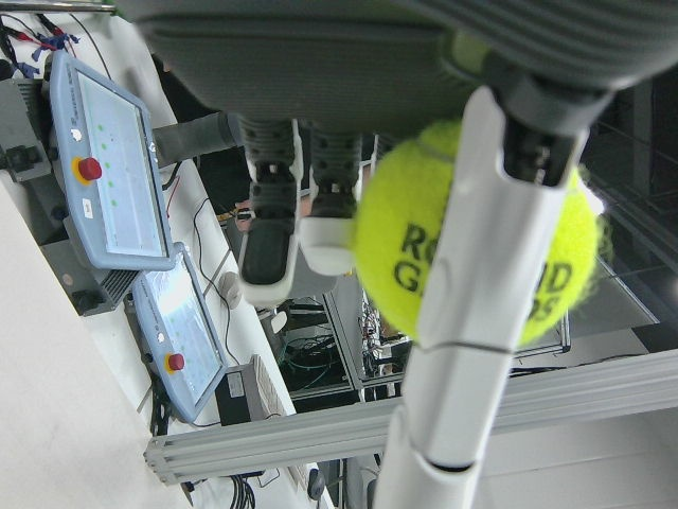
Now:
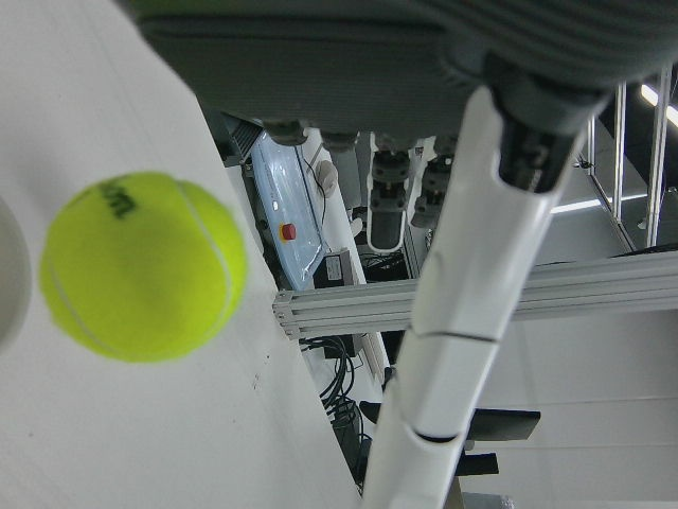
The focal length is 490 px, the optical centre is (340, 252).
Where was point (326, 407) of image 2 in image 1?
out of view
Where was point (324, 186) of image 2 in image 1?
[228, 297]
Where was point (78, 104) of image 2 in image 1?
out of view
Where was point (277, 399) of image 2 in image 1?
out of view
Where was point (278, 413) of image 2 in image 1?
out of view
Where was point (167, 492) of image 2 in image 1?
out of view
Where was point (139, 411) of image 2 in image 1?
out of view
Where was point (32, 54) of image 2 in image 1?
out of view
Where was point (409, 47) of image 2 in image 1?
on the gripper
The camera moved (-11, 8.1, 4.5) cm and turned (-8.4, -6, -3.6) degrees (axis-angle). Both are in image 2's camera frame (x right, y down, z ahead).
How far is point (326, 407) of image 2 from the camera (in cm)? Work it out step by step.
Match in image 1: out of view, so can't triangulate
Estimated depth ≈ 89.3 cm
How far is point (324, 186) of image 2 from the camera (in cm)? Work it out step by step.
Match in image 1: (228, 297)
Lens distortion: small
Corrected for the turn = (228, 297) rotated by (8.4, 6, 3.6) degrees = (281, 219)
Shift in x = 281 - 324 = -43 px
Pixels from centre = 281 - 340 = -59 px
Depth = (focal length × move right - pixels from centre × move ahead) / shift = (490 × (-11) - (-59) × 4.5) / (-43) = (-5390 - (-265.5)) / (-43) = -5124.5 / (-43) = 119.2 cm
